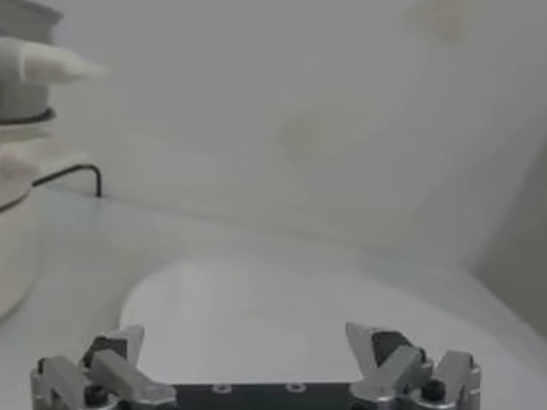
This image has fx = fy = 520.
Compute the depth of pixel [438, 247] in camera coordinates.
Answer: Approximately 0.754 m.
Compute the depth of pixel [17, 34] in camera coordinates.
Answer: Approximately 0.299 m.
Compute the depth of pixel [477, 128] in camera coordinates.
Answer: Approximately 0.718 m.
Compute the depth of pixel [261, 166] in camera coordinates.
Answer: Approximately 0.715 m.
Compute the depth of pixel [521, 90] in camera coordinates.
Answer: Approximately 0.709 m.
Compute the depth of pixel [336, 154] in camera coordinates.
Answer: Approximately 0.717 m.
